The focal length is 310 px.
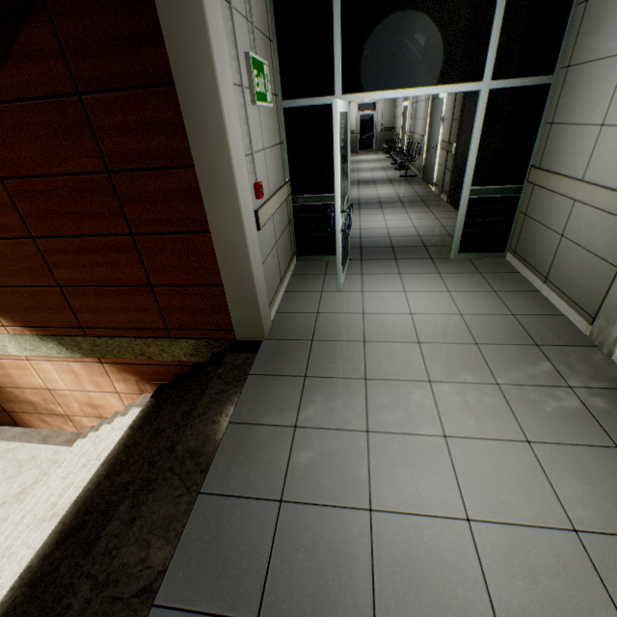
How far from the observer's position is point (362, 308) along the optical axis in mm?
3461

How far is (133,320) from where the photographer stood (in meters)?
3.19

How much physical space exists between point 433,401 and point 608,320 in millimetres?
1679

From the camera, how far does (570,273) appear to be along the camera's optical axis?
3.03 meters

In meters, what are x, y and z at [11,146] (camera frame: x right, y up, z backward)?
(-2.32, 1.27, -2.41)

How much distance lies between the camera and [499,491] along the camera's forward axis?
1.72m

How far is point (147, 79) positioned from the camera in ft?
6.74

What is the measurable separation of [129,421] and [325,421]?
248cm

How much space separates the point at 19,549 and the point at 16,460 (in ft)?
7.00

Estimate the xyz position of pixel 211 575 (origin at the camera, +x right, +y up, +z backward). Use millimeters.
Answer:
(-468, -1287, -1489)

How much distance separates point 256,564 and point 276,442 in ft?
2.21

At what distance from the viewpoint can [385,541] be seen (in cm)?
156

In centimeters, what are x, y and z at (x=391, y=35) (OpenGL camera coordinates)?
(88, 289, -326)

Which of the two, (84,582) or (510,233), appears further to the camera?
(510,233)

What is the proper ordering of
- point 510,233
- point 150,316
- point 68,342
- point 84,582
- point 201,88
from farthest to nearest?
point 510,233
point 68,342
point 150,316
point 201,88
point 84,582

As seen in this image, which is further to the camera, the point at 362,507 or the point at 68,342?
the point at 68,342

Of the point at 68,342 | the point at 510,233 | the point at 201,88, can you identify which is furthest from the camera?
the point at 510,233

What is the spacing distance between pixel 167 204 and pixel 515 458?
303cm

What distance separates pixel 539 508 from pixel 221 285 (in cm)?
267

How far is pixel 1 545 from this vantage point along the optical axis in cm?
294

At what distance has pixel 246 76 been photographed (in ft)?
8.48

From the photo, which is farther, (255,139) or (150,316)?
(150,316)

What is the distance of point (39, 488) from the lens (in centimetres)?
358
